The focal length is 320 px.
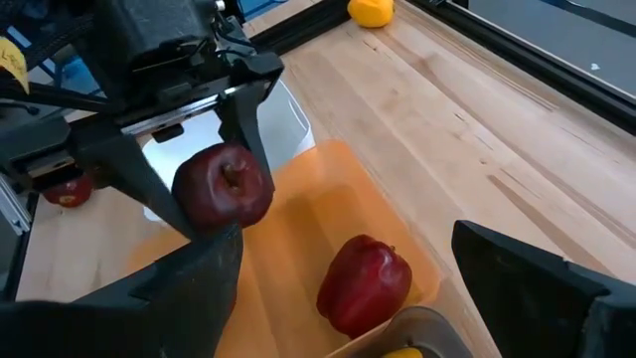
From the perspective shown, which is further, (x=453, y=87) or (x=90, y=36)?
(x=453, y=87)

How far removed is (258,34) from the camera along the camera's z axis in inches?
24.23

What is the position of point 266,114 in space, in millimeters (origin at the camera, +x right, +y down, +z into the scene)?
(-79, -88, 433)

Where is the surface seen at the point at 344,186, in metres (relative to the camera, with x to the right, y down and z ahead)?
(0.021, 0.007, 0.369)

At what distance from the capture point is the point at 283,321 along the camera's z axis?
30.9cm

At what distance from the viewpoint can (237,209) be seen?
20.1cm

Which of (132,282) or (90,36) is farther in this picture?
(90,36)

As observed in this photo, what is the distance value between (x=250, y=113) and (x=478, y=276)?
0.188 m

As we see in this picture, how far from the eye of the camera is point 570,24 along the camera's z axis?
1.627m

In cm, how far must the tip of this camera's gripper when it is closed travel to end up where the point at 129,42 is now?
14.8

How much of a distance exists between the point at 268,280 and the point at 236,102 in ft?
0.640

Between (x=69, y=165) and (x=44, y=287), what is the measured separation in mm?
348

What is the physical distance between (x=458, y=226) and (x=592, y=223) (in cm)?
26.5

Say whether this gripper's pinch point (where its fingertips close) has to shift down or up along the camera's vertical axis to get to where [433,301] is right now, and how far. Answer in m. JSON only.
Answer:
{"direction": "down", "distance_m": 0.089}

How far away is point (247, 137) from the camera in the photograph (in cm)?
23.1

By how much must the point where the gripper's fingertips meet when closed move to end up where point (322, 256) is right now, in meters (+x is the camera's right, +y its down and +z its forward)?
(-0.014, 0.061, 0.229)

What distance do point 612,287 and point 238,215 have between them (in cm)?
17.8

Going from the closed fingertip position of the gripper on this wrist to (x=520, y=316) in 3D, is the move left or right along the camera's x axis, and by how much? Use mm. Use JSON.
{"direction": "right", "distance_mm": 35}

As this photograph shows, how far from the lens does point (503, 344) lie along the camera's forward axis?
8.3 centimetres

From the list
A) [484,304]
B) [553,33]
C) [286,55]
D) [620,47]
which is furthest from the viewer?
[553,33]

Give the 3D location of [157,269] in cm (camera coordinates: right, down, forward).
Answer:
(-3.7, 2.0, 7.0)

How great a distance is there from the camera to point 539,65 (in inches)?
15.22

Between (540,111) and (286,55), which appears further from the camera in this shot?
(286,55)

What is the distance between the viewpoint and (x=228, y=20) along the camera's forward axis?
26.63 inches

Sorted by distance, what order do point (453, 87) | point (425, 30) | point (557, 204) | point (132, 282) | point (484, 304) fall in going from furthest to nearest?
point (425, 30), point (453, 87), point (557, 204), point (484, 304), point (132, 282)

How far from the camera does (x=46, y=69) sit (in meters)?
2.723

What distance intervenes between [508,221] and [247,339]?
0.898ft
